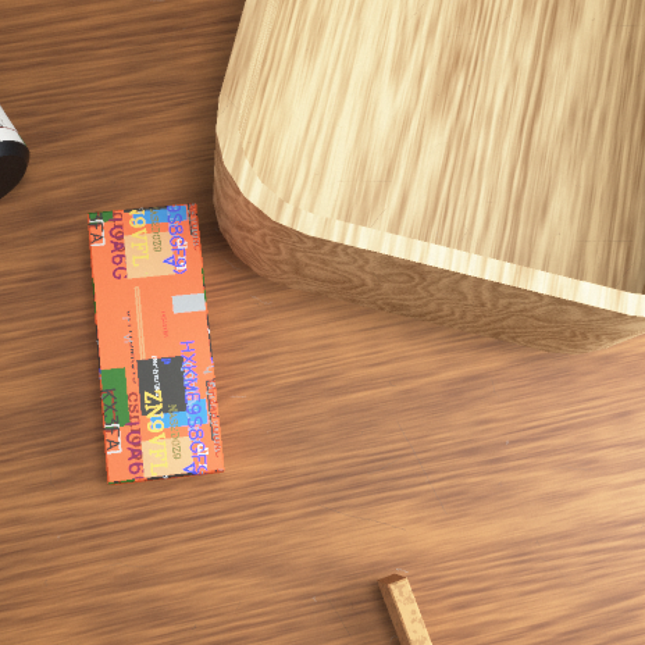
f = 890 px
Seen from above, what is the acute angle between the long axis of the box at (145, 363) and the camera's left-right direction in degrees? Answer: 82
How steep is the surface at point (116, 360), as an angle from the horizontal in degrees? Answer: 0
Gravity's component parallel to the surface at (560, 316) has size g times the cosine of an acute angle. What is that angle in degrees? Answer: 0
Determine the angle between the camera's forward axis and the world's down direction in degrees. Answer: 14
